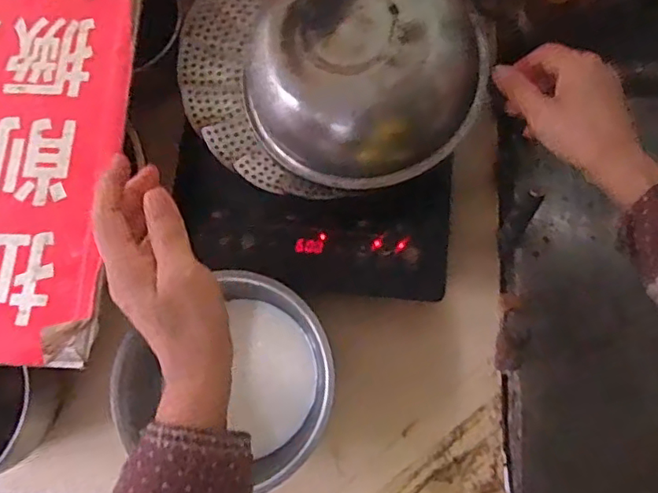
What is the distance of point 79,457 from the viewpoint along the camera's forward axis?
2.124ft

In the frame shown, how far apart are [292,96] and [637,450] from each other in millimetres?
495

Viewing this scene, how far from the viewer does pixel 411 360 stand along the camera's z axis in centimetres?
61.1

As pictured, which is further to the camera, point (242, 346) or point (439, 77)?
point (242, 346)

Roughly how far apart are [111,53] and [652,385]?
63.4cm

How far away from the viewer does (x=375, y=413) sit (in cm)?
61.7

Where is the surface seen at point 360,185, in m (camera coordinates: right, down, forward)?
(0.029, -0.054, 0.486)

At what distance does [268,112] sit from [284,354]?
10.57 inches

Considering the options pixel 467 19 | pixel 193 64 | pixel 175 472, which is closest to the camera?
pixel 175 472

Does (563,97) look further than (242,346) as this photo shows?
No

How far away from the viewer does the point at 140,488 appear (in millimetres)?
349

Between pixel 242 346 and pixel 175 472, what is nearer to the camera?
pixel 175 472

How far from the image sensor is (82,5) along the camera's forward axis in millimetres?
538

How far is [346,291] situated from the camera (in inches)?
23.06

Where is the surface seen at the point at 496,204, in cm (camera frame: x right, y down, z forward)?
(19.3, -5.0, 63.1)

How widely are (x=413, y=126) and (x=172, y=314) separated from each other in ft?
0.803

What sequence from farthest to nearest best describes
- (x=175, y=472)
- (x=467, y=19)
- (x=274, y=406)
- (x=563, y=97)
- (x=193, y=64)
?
(x=274, y=406)
(x=193, y=64)
(x=467, y=19)
(x=563, y=97)
(x=175, y=472)

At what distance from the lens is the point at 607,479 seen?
0.568 m

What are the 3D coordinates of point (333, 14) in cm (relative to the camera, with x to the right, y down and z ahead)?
(0.5, -18.3, 43.2)

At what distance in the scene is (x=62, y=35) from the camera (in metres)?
0.534

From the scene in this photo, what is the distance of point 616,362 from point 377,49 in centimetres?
42.4

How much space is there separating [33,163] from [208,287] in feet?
0.813

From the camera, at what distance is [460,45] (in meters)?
0.455
